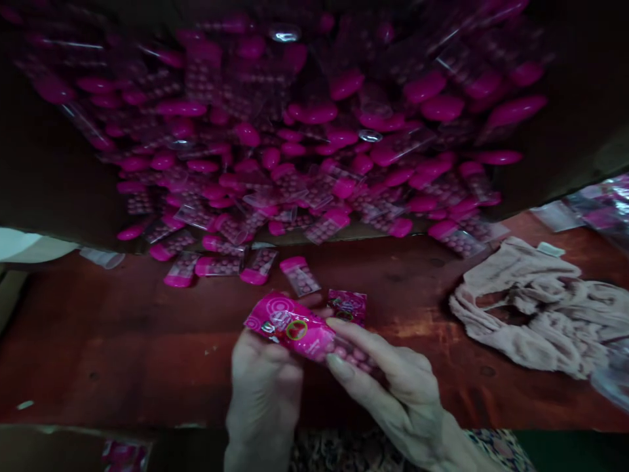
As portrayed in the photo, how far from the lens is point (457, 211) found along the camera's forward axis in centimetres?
29.3

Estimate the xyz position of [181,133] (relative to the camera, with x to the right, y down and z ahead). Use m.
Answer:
(-0.157, -0.160, 0.232)

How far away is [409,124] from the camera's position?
0.870 ft

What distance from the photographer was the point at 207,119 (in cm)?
26.7

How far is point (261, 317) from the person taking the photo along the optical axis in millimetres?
169

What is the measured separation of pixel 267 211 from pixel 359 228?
0.464 ft

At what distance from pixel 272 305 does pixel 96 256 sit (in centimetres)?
37.2

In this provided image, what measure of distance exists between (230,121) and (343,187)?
0.19m

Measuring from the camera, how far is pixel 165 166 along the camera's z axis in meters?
0.27

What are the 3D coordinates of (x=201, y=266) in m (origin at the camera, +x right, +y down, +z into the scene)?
(-0.172, 0.062, 0.303)

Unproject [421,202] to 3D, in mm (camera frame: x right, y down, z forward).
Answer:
(143, -60, 287)

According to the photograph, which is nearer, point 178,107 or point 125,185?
point 178,107

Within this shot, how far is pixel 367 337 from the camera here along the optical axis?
5.98 inches

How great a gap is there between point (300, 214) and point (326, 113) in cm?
17.4

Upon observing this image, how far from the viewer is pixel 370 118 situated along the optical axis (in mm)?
232

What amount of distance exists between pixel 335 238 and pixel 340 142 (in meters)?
0.18

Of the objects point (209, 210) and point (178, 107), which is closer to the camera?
point (178, 107)

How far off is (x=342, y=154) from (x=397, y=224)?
157 mm

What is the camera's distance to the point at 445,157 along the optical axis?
10.43 inches

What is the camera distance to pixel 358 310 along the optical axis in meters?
0.27
